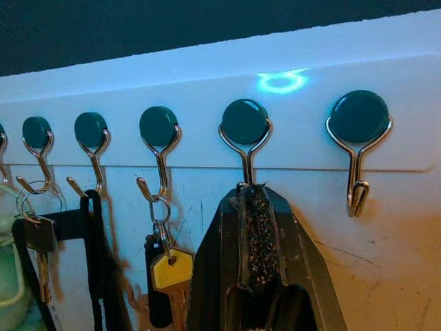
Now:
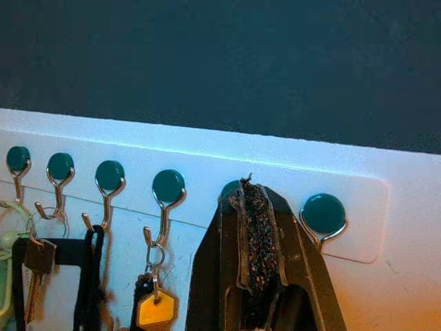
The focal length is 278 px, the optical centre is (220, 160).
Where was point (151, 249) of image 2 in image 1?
[154, 204]
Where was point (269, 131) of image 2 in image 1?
[272, 27]
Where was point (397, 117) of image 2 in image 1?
out of view
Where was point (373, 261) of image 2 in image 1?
[433, 167]
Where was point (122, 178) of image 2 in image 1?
[105, 131]
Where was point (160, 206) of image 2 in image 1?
[155, 153]
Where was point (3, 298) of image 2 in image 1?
[16, 283]
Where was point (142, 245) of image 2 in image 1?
[144, 202]
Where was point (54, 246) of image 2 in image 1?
[52, 221]
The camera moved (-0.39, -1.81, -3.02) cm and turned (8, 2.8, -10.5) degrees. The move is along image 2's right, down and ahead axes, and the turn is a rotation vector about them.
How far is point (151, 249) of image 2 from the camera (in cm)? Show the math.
Same point in image 1: (154, 204)
Lens distortion: small
With the camera's turn undone = (154, 204) rotated by (-8, -2.8, 10.5) degrees = (126, 231)
Parallax in x = 126 - 151 = -25 px
Pixels from centre = 126 - 220 = -94 px
Depth = (focal length × move right - pixels from centre × move ahead) / parallax = (278 × (-0.39) - (-94) × (-3.02)) / (-25) = (-108.42 - 283.88) / (-25) = -392.3 / (-25) = 15.7 cm
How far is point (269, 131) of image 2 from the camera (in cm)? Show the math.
Same point in image 1: (272, 27)
Lens distortion: small
With the camera's turn undone = (272, 27) rotated by (-8, -2.8, 10.5) degrees = (274, 82)
Parallax in y = 82 - 131 = -49 px
Pixels from centre = 82 - 160 = -78 px
Depth = (focal length × move down - pixels from centre × move ahead) / parallax = (278 × (-1.81) - (-78) × (-3.02)) / (-49) = (-503.18 - 235.56) / (-49) = -738.74 / (-49) = 15.1 cm
